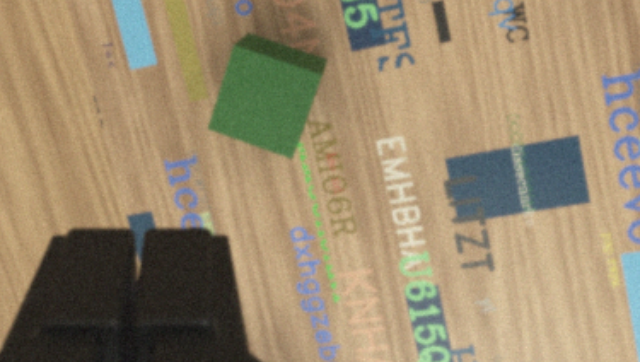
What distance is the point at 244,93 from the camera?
0.860 feet

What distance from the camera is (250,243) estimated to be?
310 mm

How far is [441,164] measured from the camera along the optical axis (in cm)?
29.5

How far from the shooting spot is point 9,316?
1.083ft

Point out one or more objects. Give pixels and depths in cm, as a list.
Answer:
- block (267, 94): 26.2 cm

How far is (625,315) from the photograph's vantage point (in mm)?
307

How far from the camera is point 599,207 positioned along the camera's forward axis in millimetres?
296
